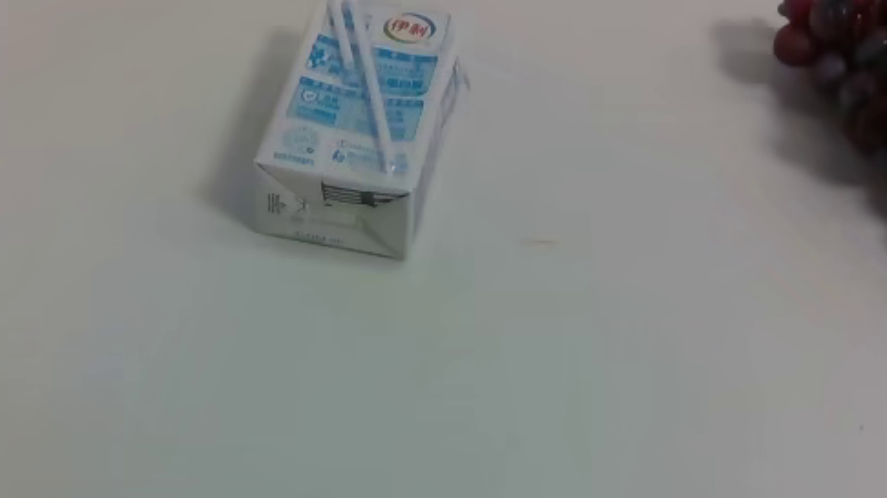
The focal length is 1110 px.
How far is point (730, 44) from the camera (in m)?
0.516
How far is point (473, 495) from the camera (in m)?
0.397
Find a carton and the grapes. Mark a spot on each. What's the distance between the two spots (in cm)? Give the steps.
Carton: at (358, 121), depth ≈ 43.4 cm
Grapes: at (878, 77), depth ≈ 45.1 cm
Offset across the image ≈ 21.0 cm
Depth offset = 45.1 - 43.4 = 1.7 cm
Distance = √(offset across the image² + depth offset²) = √(21.0² + 1.7²) = 21.1 cm
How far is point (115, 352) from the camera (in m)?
0.423
